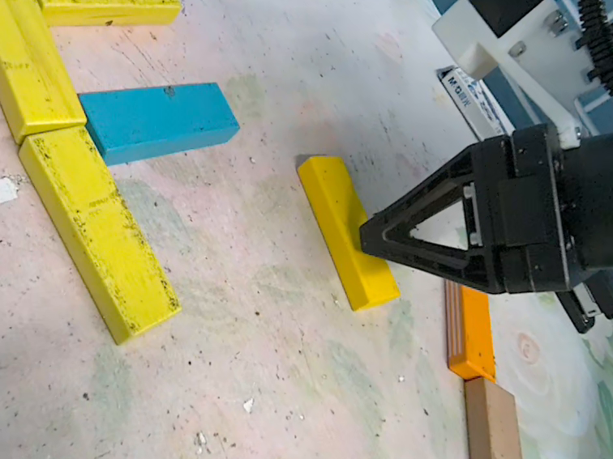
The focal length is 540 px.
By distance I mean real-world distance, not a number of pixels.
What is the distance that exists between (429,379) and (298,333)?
10.1 cm

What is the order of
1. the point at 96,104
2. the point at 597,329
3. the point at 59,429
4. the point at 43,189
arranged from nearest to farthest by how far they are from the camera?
1. the point at 59,429
2. the point at 43,189
3. the point at 96,104
4. the point at 597,329

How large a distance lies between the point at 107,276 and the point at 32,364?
1.62 inches

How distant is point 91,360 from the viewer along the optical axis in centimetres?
20.3

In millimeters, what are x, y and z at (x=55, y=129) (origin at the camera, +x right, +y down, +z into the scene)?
(-110, -40, 223)

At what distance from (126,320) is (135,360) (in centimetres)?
2.0

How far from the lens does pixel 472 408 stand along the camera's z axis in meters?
0.350

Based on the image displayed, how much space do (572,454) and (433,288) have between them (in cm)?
15.2

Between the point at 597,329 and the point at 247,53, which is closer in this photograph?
the point at 247,53

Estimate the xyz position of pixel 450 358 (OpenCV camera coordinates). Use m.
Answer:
(0.087, 0.077, 0.361)

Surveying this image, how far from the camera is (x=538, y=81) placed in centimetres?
28.4

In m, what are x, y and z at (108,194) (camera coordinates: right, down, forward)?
(-0.086, -0.013, 0.224)

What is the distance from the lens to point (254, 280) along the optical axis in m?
0.278

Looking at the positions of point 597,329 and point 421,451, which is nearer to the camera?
point 421,451

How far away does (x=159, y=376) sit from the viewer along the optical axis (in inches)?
8.65

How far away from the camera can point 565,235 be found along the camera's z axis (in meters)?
0.246

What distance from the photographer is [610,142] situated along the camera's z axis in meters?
0.254

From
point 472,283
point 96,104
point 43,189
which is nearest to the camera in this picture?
point 43,189

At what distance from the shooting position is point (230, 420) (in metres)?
0.235

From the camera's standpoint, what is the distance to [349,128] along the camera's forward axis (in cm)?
40.1

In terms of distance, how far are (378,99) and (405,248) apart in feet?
0.591

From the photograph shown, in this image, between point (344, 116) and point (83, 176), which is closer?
point (83, 176)

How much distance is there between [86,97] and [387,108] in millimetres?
271
